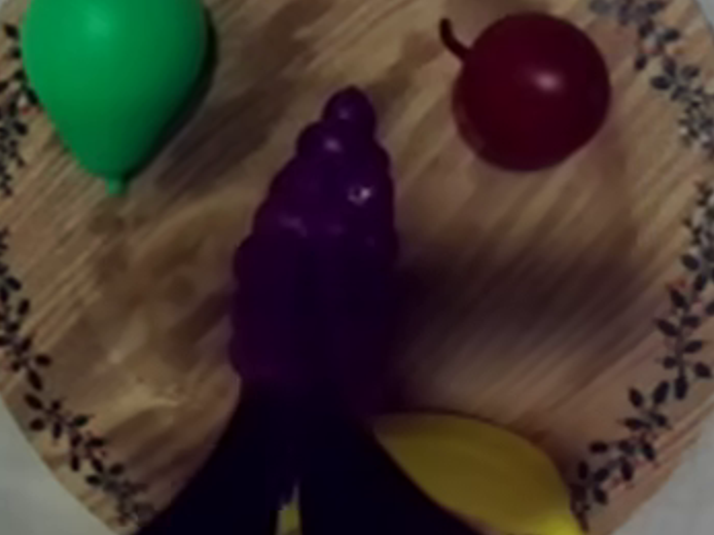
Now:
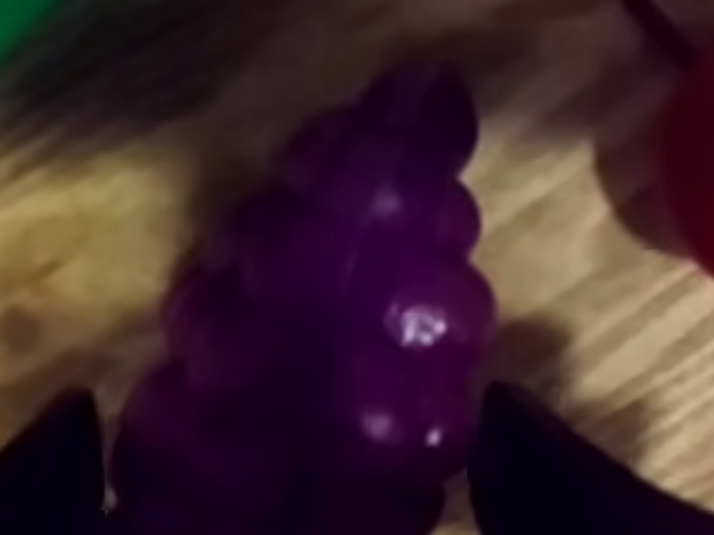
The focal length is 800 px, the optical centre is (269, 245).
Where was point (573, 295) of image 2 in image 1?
[470, 205]
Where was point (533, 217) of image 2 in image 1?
[435, 166]
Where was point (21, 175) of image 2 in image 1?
[177, 199]
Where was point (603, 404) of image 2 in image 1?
[514, 266]
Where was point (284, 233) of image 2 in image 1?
[293, 161]
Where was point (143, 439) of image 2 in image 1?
[244, 258]
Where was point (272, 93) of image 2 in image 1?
[294, 133]
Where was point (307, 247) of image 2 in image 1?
[303, 164]
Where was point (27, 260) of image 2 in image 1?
[184, 246]
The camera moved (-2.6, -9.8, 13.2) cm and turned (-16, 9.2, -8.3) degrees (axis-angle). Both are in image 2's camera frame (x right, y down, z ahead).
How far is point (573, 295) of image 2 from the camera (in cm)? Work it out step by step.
Same point in image 1: (470, 205)
Lens distortion: too large to triangulate
Depth by eye ≈ 15.3 cm
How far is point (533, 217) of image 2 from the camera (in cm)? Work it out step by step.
Same point in image 1: (435, 166)
Lens distortion: too large to triangulate
Depth by eye ≈ 14.8 cm
